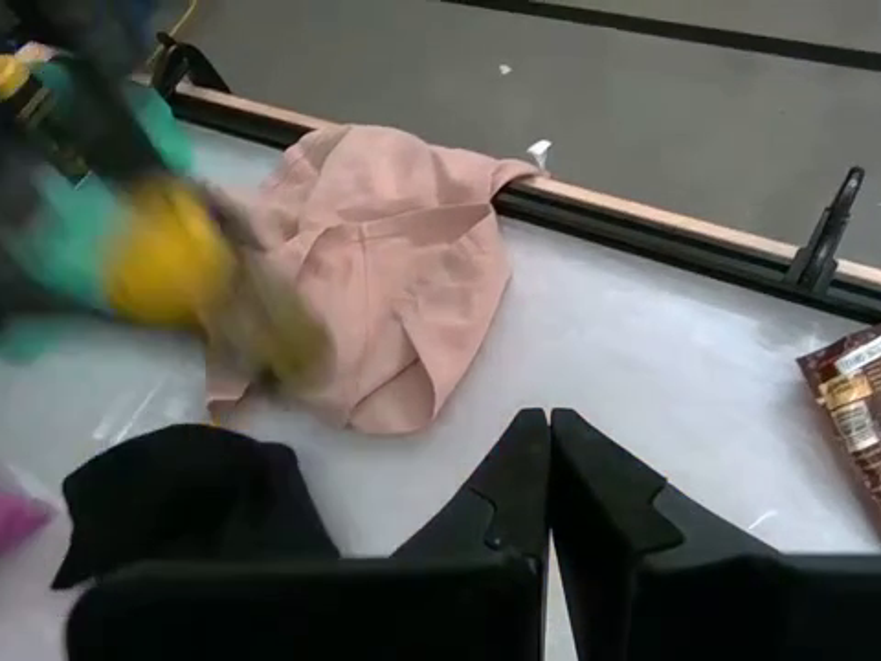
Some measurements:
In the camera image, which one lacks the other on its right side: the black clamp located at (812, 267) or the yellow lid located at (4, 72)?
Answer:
the black clamp
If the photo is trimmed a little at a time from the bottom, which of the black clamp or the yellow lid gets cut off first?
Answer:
the black clamp
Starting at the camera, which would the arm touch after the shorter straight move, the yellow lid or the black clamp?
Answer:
the yellow lid
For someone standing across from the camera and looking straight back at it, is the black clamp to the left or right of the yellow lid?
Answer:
left
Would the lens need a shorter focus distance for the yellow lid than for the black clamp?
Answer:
yes
